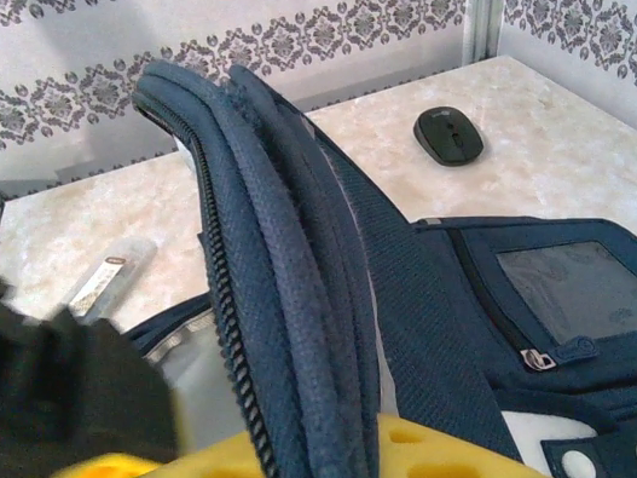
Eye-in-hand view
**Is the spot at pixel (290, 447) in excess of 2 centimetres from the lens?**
yep

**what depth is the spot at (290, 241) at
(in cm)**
6

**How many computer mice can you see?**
You can see one computer mouse.

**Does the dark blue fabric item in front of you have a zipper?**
Yes, the dark blue fabric item has a zipper.

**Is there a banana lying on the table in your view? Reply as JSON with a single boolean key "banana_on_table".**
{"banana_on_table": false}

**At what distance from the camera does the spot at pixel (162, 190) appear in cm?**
56

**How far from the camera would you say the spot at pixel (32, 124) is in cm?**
62

